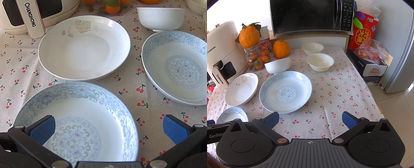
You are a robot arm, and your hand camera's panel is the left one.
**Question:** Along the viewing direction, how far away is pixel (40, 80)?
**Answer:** 29.0 cm or so.

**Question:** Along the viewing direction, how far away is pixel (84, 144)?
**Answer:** 22.1 cm or so.

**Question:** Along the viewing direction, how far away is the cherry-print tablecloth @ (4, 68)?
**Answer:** 30.8 cm or so.

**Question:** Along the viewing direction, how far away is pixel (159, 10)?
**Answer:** 29.0 cm or so.

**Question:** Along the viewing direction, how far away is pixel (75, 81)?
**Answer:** 25.1 cm or so.

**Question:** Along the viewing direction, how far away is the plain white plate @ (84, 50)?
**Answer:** 32.6 cm or so.

